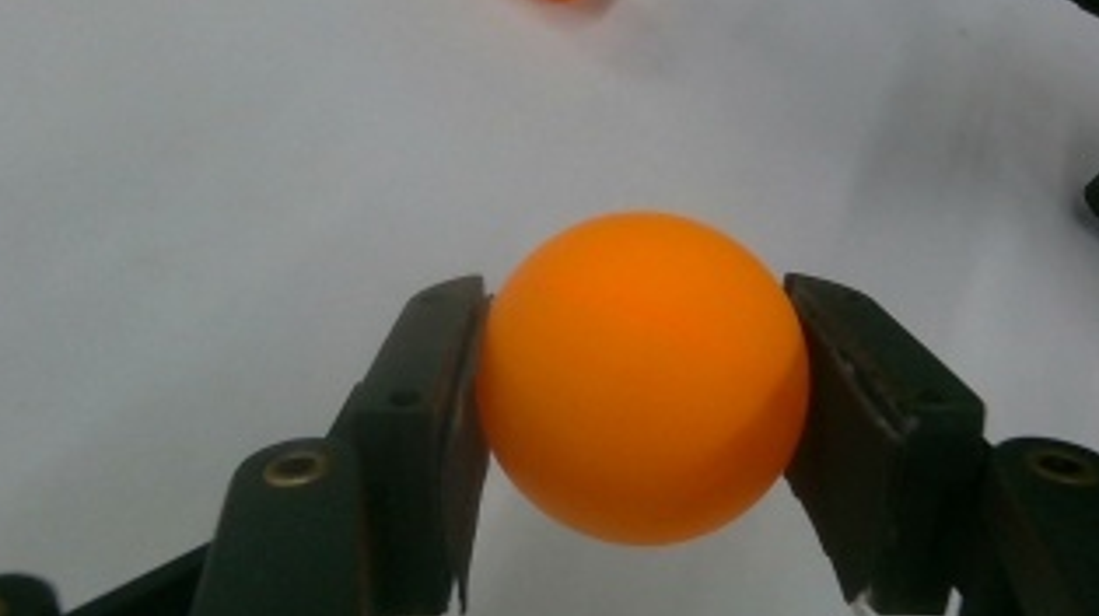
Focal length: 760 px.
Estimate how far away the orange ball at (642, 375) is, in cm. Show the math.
True size ~ 3.4 cm
Opposite edges: (642, 215), (642, 544)
Size in pixels = 544 - 215 = 329 px
Distance from the camera = focal length * true size / size in pixels = 760 * 3.4 / 329 = 7.9 cm
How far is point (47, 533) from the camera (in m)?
0.144
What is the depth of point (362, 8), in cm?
24.5
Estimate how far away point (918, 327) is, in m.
0.233
